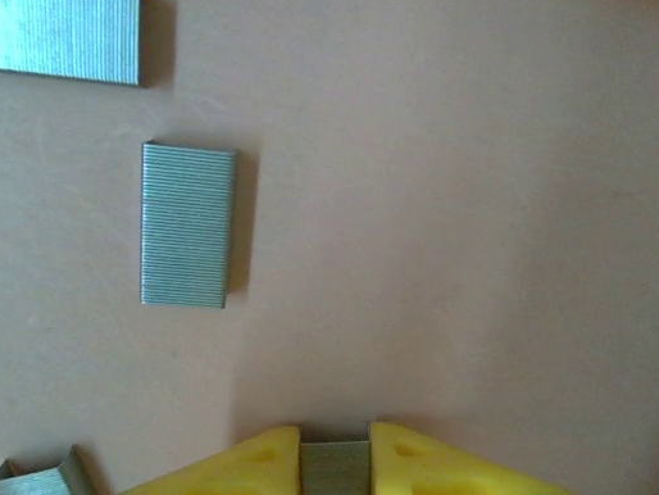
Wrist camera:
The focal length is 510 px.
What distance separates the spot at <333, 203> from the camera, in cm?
7.8 cm

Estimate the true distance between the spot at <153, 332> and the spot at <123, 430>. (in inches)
0.8 in

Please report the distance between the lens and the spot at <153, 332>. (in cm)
8.1 cm

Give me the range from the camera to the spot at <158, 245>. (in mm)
75 mm

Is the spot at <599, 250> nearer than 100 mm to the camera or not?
yep

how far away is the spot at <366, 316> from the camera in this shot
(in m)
0.084 m

